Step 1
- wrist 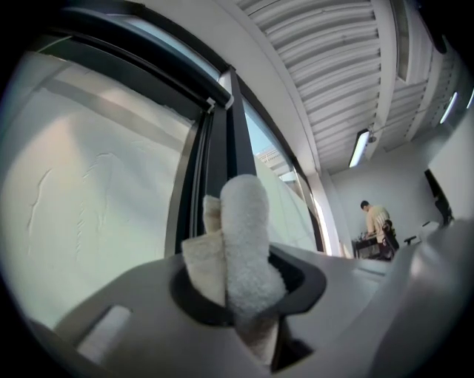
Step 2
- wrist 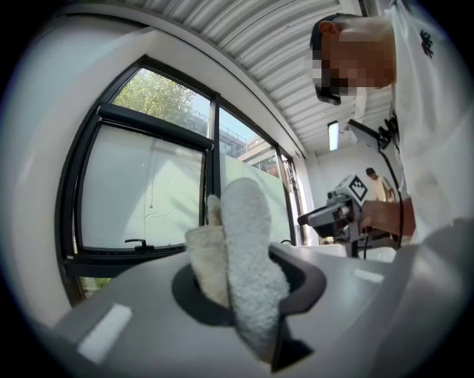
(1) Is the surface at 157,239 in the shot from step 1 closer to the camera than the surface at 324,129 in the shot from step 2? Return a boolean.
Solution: True
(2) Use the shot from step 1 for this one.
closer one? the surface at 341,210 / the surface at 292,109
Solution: The surface at 292,109.
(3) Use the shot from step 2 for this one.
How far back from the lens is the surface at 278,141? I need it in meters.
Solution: 2.179 m.
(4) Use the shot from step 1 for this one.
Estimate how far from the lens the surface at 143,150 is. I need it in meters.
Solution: 0.158 m.
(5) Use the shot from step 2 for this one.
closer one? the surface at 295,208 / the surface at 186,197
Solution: The surface at 186,197.
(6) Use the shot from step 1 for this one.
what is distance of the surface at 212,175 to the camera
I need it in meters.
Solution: 0.130 m.
